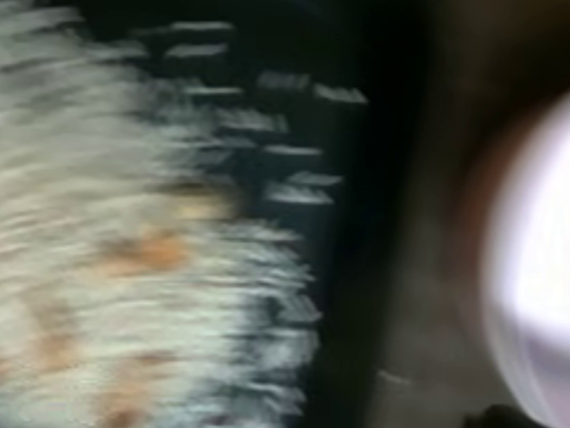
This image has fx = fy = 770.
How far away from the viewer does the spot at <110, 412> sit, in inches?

That's 9.4 inches.

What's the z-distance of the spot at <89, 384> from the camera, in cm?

Close to 23.5 centimetres.

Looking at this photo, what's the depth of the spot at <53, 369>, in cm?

Estimated at 23.1 centimetres.

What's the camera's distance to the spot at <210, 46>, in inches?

Close to 9.2 inches.

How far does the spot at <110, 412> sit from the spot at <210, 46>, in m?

Looks like 0.118 metres.

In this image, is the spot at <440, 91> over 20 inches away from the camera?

nope

